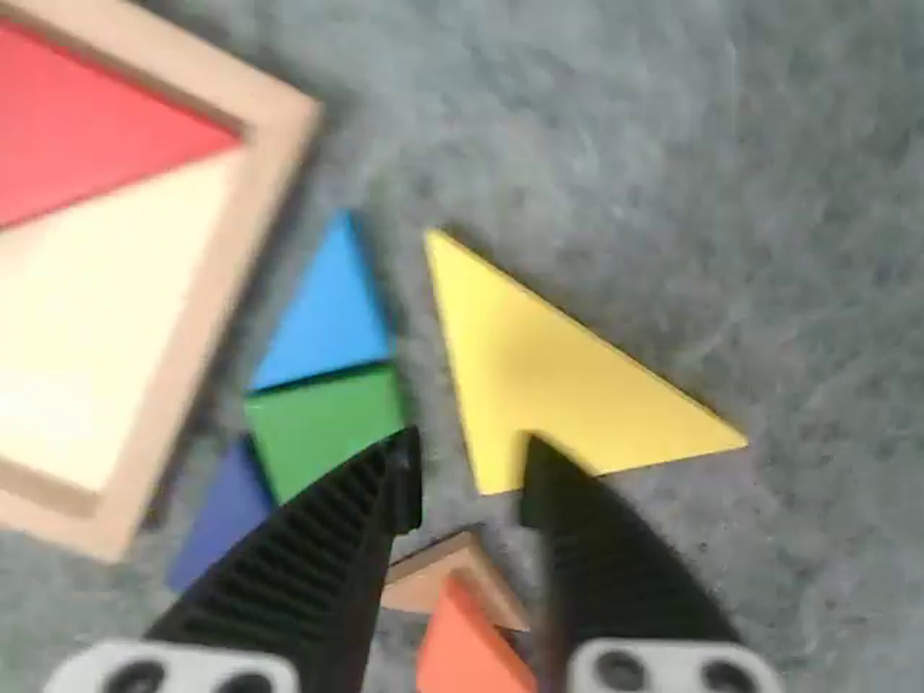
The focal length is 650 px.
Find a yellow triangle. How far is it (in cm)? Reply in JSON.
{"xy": [530, 368], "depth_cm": 15.3}
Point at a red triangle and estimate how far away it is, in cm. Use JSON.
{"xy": [84, 133], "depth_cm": 13.2}
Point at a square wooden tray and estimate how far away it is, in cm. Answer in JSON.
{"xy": [275, 119], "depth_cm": 13.4}
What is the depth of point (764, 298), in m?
0.16
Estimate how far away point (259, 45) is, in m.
0.14
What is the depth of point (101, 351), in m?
0.15
